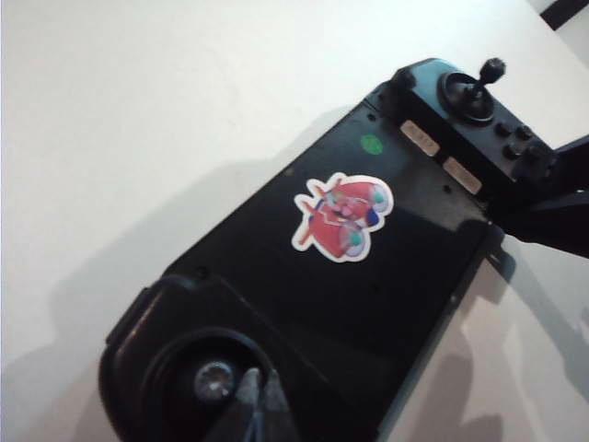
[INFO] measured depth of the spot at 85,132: 15 cm
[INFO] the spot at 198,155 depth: 17 cm
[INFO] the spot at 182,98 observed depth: 18 cm
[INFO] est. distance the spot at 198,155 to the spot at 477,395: 16 cm
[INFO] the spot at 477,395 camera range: 19 cm
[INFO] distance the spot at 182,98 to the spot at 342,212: 8 cm
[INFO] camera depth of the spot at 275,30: 22 cm
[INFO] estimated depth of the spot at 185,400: 10 cm
